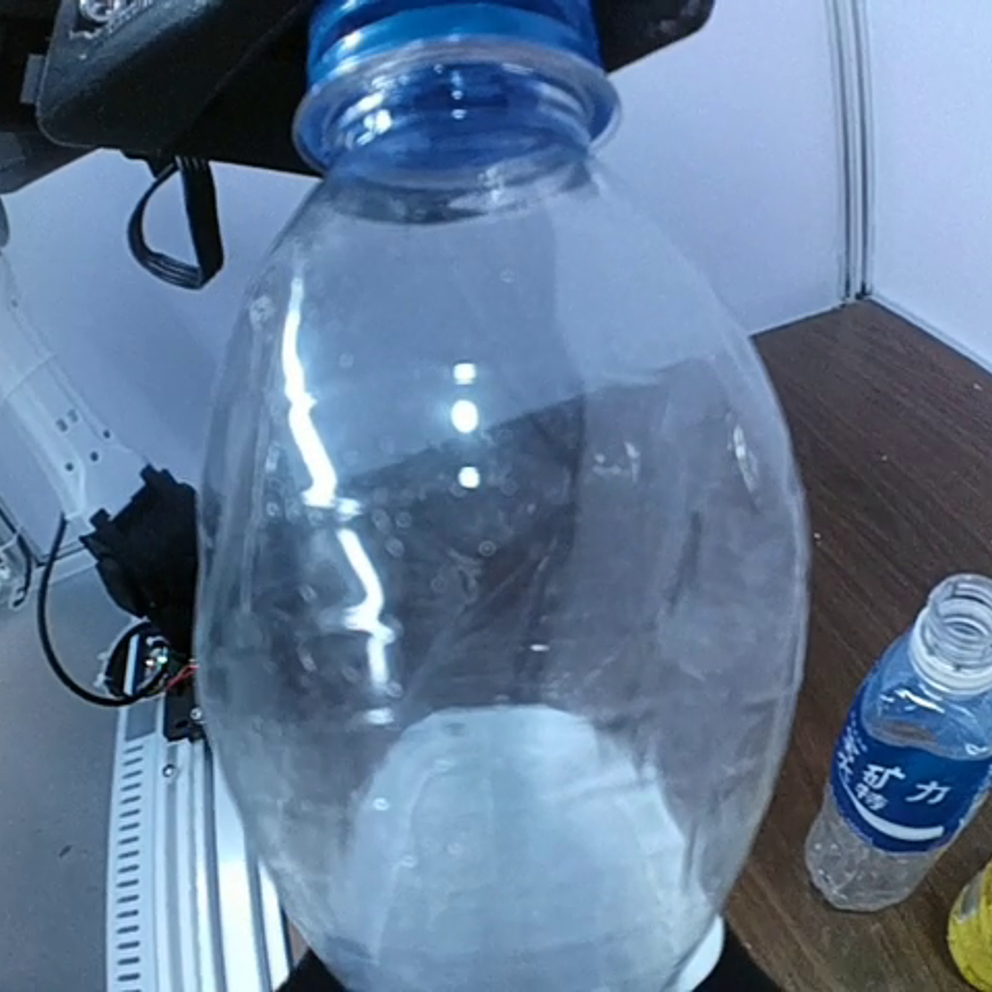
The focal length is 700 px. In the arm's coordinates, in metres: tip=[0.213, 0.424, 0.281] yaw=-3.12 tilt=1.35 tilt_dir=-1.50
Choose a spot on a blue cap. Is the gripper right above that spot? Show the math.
Blue cap: pixel (350, 29)
Spot straight below the gripper: (521, 867)
Gap right in the image: about 0.007 m, after correcting for the viewing angle (in raw pixels, the point is left of the landing spot)
Gap up in the image: about 0.027 m
Image right, in the arm's axes = (cos(yaw), sin(yaw)) = (cos(-3.12), sin(-3.12)) = (-1.000, -0.022)
Image up, in the arm's axes = (-sin(yaw), cos(yaw)) = (0.022, -1.000)
Move = gap right * image right + gap up * image up = 0.007 * (-1.000, -0.022) + 0.027 * (0.022, -1.000) = (-0.006, -0.027) m
New position = tip + move = (0.213, 0.424) + (-0.006, -0.027) = (0.207, 0.397) m
Distance to move = sqrt((-0.006)^2 + (-0.027)^2) = 0.028 m
Lined up (within 0.02 m)? 0.028 >= 0.02, so no
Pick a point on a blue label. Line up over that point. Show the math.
Blue label: pixel (906, 796)
Spot straight below the gripper: (521, 867)
Gap right in the image: about 0.103 m
Gap up in the image: about 0.050 m
Image right, in the arm's axes = (cos(yaw), sin(yaw)) = (cos(-3.12), sin(-3.12)) = (-1.000, -0.022)
Image up, in the arm's axes = (-sin(yaw), cos(yaw)) = (0.022, -1.000)
Move = gap right * image right + gap up * image up = 0.103 * (-1.000, -0.022) + 0.050 * (0.022, -1.000) = (-0.102, -0.052) m
New position = tip + move = (0.213, 0.424) + (-0.102, -0.052) = (0.111, 0.372) m
Distance to move = sqrt((-0.102)^2 + (-0.052)^2) = 0.114 m
Lined up to begin with (within 0.02 m)? 0.114 >= 0.02, so no
